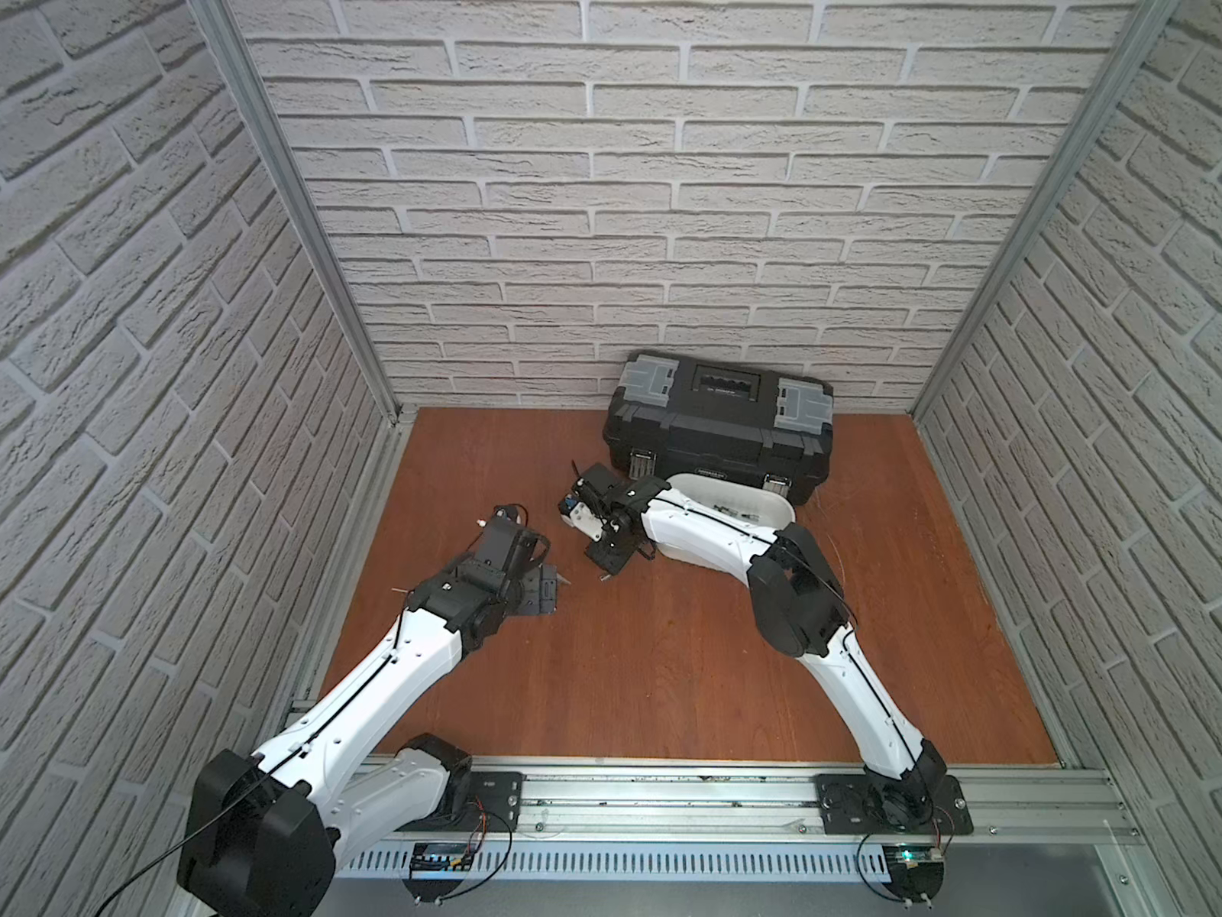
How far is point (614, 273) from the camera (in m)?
1.01
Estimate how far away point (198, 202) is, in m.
0.70
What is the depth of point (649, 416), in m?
0.99
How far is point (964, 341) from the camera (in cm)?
107.4
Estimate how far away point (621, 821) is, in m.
0.75
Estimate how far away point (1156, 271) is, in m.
0.70
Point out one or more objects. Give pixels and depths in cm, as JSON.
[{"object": "aluminium front rail", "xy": [379, 800], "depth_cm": 53.8}, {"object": "black plastic toolbox", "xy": [669, 415], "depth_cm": 97.8}]
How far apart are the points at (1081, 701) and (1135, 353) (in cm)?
51.0
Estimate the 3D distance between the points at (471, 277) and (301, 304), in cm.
28.4
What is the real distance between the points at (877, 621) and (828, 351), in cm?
54.2
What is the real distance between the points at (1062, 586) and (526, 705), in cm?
84.6
